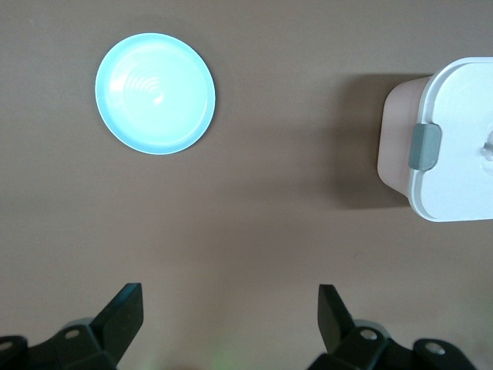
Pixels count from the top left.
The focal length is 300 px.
Input: Up or down in my own frame, to aim at the light blue plate at column 156, row 94?
[A] down [B] up
Output: [B] up
Input: Sideways adjustment for the light blue plate at column 156, row 94?
[A] 14.1 centimeters to the left [B] 14.1 centimeters to the right
Output: [A] 14.1 centimeters to the left
Input: fingertips to the light blue plate at column 156, row 94, forward component along the tool axis only?
[A] 33.8 centimeters [B] 55.6 centimeters [C] 91.3 centimeters [D] 20.6 centimeters
Output: [A] 33.8 centimeters
